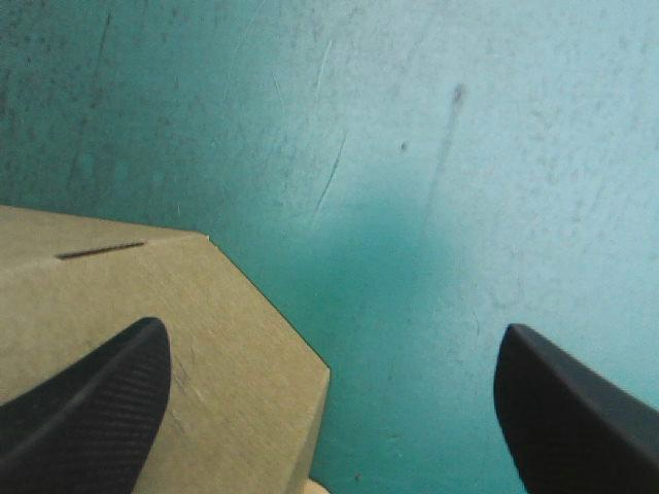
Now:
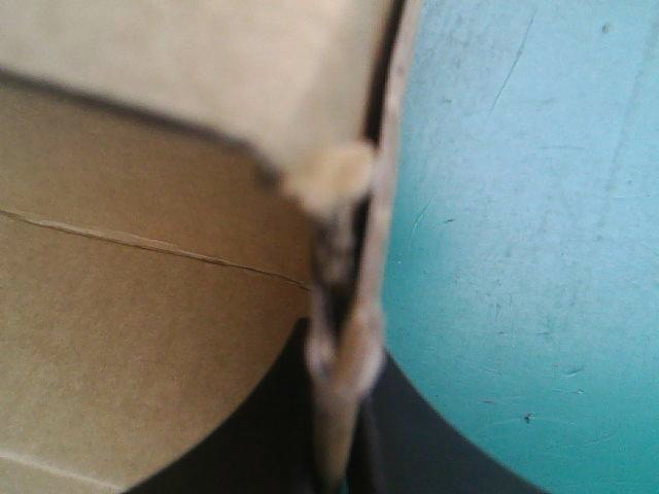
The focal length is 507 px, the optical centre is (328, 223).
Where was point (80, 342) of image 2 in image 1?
out of view
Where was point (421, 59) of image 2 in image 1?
[257, 169]
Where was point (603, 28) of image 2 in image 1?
[402, 145]
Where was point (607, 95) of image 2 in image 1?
[408, 200]
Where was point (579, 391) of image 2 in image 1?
[399, 456]
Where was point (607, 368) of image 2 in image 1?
[421, 436]
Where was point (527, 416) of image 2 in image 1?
[356, 476]
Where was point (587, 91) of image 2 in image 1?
[392, 197]
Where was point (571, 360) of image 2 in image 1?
[391, 428]
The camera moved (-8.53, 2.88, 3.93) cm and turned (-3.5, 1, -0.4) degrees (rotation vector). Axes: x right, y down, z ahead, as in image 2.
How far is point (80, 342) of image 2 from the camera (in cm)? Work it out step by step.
Same point in image 1: out of view, so can't triangulate
Depth ≈ 22.5 cm
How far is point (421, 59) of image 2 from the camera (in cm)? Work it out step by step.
Same point in image 1: (257, 169)
Lens distortion: small
Without the rotation = (257, 169) rotated by (3.5, -1, 0.4) degrees = (248, 137)
Disparity in x = 248 − 421 = -173 px
Pixels from centre = 248 − 328 = -80 px
Depth = (focal length × move right − pixels from centre × move ahead) / disparity = (507 × (-8.53) − (-80) × 3.93) / (-173) = (-4324.71 − (-314.4)) / (-173) = -4010.31 / (-173) = 23.2 cm
